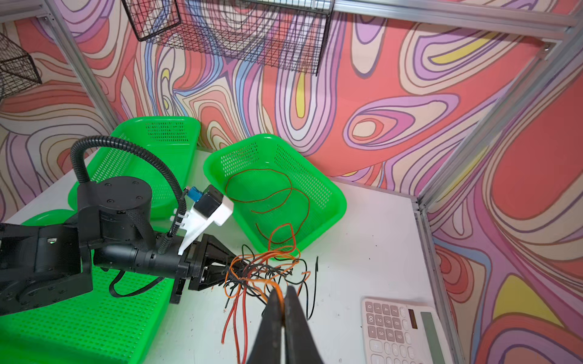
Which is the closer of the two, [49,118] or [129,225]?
[129,225]

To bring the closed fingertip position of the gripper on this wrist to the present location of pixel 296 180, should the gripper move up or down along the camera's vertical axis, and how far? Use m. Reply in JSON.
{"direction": "up", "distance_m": 0.054}

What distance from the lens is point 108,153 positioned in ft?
2.00

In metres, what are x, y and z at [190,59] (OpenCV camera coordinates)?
(-0.264, -0.336, 0.602)

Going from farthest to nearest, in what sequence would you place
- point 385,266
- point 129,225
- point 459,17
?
point 385,266 > point 459,17 > point 129,225

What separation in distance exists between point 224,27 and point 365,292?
70.5 centimetres

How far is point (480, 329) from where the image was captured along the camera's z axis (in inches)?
16.45

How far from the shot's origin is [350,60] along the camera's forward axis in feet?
1.63

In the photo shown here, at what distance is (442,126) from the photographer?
0.54 meters

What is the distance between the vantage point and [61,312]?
1.366 feet

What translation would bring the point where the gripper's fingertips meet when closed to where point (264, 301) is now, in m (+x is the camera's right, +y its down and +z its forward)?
(-0.033, 0.196, 0.352)

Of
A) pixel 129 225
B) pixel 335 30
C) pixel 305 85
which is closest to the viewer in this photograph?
pixel 129 225

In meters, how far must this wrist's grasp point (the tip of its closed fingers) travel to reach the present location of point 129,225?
0.23

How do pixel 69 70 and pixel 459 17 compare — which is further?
pixel 69 70

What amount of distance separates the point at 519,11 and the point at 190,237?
0.65 metres

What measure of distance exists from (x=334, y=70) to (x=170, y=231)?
50.2cm

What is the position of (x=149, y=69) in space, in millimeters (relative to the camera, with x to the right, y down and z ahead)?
(-418, -337, 654)

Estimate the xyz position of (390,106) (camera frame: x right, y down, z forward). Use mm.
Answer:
(292, -186, 539)

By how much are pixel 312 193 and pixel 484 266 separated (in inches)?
16.19

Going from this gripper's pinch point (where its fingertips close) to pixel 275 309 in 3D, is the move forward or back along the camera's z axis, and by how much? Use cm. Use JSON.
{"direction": "back", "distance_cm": 1.7}

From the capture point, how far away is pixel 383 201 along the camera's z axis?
0.66m

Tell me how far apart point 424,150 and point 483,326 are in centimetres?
40.0

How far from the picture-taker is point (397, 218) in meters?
0.61

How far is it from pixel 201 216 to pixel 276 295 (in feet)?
0.72

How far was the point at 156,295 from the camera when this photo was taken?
44.6 centimetres

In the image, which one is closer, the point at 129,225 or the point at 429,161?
the point at 129,225

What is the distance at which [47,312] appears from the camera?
415mm
